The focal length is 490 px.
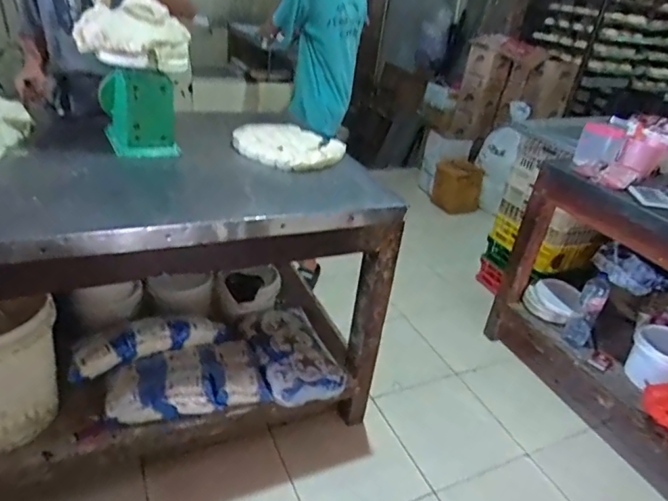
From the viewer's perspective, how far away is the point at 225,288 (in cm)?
166.8

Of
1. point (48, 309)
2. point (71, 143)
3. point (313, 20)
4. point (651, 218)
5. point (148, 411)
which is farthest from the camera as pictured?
point (313, 20)

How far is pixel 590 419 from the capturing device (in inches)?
71.04

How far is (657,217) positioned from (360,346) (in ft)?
3.235

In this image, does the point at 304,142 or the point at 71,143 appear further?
the point at 71,143

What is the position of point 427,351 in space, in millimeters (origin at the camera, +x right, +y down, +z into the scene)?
(400, 433, 2092)

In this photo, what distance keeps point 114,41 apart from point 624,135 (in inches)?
69.52

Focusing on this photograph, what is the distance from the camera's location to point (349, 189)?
54.41 inches

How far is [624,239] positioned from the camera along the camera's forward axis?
1.594 meters

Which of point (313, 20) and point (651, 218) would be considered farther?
point (313, 20)

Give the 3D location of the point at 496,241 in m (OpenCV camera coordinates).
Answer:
(0.824, -0.045, 2.476)

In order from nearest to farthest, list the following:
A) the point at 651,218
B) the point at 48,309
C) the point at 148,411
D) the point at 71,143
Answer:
the point at 48,309 → the point at 148,411 → the point at 651,218 → the point at 71,143

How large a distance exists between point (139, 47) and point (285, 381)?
0.999m

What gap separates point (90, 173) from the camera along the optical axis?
129.4 centimetres

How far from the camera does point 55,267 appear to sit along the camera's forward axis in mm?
1267

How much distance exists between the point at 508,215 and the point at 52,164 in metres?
1.937

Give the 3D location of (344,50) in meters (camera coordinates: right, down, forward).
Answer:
(0.045, -0.881, 2.144)

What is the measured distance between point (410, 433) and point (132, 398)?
115.5cm

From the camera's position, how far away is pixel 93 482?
4.438 feet

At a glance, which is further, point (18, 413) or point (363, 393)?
point (363, 393)

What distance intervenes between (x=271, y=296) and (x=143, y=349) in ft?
1.604

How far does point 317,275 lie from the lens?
2.543 m

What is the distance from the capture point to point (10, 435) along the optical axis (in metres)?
1.232
